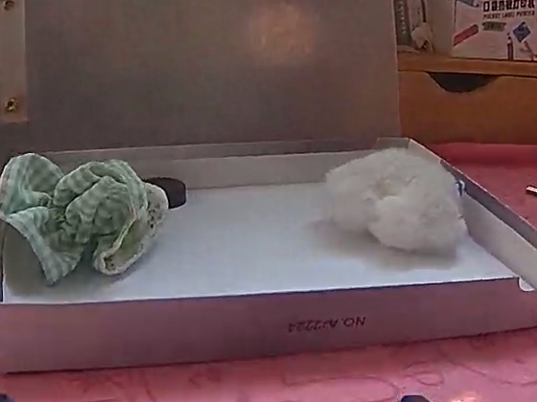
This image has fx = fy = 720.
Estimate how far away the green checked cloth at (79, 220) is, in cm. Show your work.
Physical size ≈ 5.6 cm
Edges: (76, 267), (84, 163)
Apparent size = √((84 - 76)² + (267 - 163)²) = 104 px
Distance = focal length · physical size / apparent size = 720 · 5.6 / 104 = 38.8 cm
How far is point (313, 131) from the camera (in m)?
0.545
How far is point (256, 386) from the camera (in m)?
0.306
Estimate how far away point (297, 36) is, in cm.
53.6
